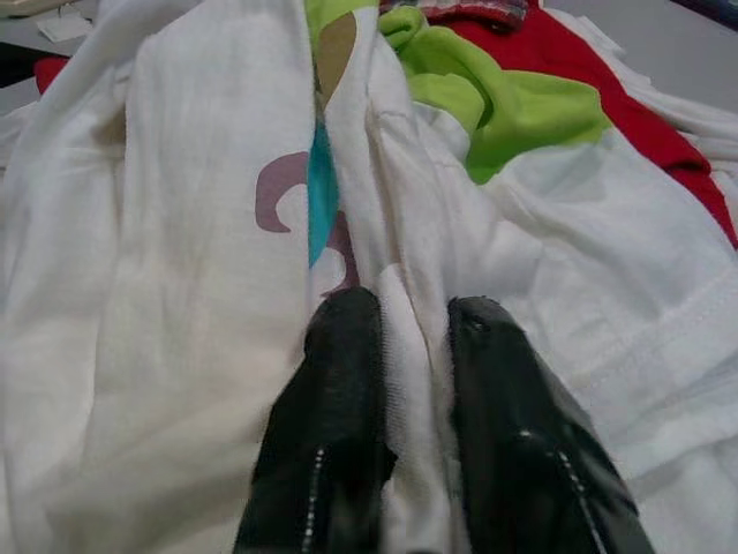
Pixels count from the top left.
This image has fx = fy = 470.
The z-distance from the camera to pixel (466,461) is 6.9cm.
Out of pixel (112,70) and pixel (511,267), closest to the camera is pixel (511,267).
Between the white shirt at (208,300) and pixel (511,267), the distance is 7.5cm.
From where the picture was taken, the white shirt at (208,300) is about 10.8cm away.
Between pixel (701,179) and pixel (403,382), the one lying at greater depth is pixel (701,179).
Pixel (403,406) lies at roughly 7.9cm from the camera.
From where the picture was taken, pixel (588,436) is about 6.4cm away.
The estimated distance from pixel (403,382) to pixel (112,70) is 18.1cm.
